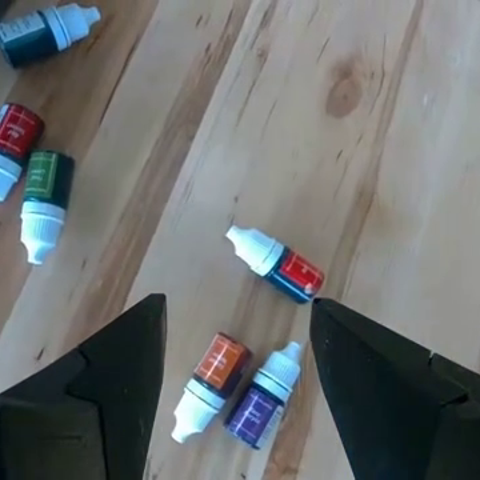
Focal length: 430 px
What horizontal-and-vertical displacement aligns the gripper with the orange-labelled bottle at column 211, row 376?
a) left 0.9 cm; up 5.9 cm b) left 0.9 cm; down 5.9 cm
b
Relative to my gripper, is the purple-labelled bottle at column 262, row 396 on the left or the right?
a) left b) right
b
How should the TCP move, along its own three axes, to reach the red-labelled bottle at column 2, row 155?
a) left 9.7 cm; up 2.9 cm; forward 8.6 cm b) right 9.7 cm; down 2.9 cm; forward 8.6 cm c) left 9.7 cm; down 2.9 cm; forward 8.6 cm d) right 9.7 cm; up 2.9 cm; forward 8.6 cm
a
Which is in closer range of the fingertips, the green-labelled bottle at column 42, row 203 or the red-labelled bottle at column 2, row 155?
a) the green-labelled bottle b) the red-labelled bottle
a
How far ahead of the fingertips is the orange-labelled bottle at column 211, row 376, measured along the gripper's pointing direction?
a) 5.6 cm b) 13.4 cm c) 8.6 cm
a
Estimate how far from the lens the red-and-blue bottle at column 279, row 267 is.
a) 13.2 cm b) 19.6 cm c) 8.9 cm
b
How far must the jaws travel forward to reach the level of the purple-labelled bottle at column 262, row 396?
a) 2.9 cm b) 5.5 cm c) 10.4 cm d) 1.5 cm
b
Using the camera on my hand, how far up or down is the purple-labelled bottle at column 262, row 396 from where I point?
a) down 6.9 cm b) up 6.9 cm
a
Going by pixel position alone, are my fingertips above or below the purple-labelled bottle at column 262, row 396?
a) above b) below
a
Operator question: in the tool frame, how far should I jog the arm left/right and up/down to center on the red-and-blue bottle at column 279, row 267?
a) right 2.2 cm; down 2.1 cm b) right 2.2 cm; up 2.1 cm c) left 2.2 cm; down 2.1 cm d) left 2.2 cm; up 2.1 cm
a
